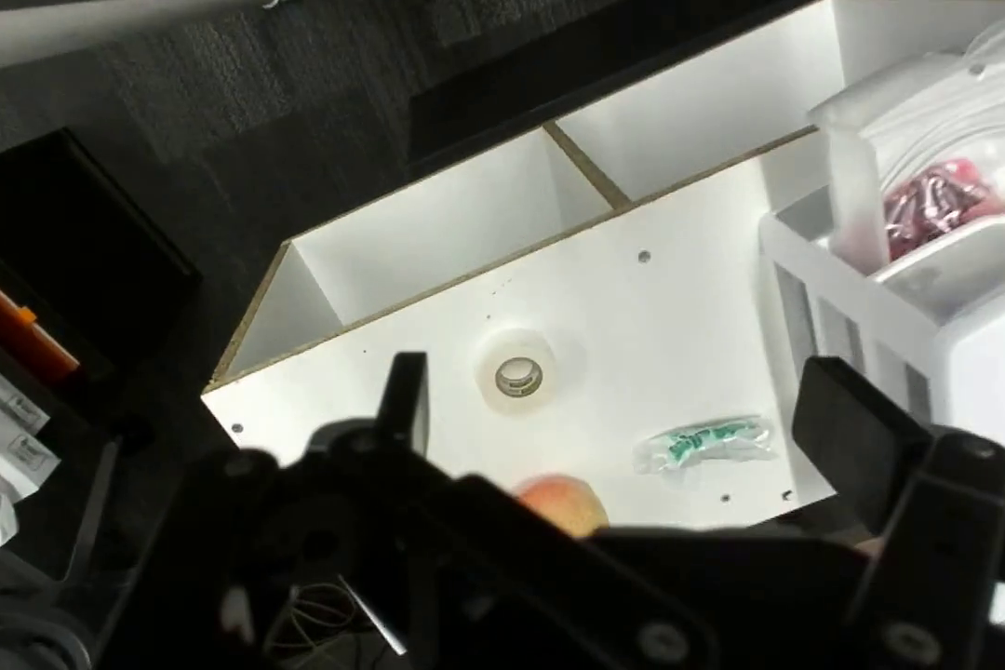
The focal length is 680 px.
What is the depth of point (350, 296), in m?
0.758
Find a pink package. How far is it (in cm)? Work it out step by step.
Position in the image: (943, 198)
Opposite edges: (886, 224), (982, 182)
Size in pixels = √((982 - 886)² + (224 - 182)²) = 105 px
Real size ≈ 5.5 cm
Distance from the camera = focal length × real size / size in pixels = 680 × 5.5 / 105 = 35.6 cm
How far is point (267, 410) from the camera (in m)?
0.466
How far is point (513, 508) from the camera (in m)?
0.091
